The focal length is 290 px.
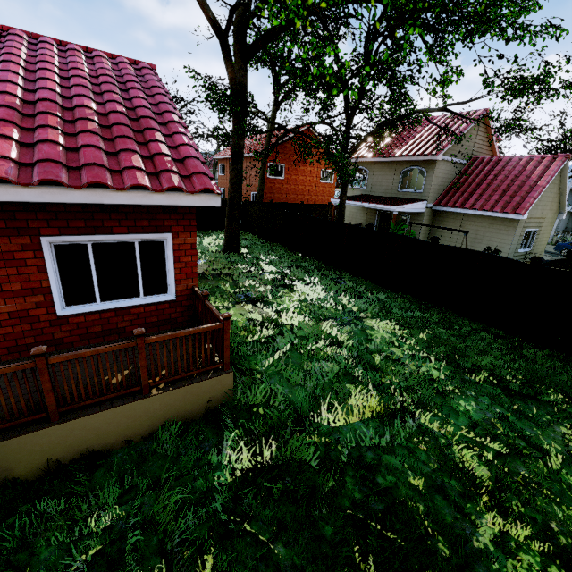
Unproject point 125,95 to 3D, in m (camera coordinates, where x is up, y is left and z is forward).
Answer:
(4.39, 3.69, 6.57)

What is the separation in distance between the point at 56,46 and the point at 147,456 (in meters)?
9.58

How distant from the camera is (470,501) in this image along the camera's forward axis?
3.99 metres

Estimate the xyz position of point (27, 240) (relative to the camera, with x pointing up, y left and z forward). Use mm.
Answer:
(717, 4110, 4543)

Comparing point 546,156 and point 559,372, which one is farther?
point 546,156

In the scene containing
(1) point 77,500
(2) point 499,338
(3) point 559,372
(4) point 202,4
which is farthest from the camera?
(4) point 202,4

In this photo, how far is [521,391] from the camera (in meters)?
6.19

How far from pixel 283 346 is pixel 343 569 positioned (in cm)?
457

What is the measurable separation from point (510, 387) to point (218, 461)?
6.29m

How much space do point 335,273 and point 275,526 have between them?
1141cm

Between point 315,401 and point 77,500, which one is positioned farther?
point 315,401

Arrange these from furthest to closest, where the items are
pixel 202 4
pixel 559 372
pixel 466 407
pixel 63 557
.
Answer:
1. pixel 202 4
2. pixel 559 372
3. pixel 466 407
4. pixel 63 557

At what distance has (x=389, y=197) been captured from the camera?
21391 mm

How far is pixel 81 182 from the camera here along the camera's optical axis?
13.8ft

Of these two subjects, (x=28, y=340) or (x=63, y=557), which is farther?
(x=28, y=340)

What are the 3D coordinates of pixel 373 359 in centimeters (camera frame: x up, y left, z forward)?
(-184, -218, 715)

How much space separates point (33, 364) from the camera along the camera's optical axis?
11.4 ft

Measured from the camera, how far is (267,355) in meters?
6.99

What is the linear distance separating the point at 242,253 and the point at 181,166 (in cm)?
1092

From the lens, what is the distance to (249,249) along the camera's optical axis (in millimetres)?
17719

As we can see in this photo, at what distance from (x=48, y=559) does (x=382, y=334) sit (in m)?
7.73

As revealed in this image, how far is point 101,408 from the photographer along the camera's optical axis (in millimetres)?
4055

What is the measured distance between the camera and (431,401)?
557 centimetres
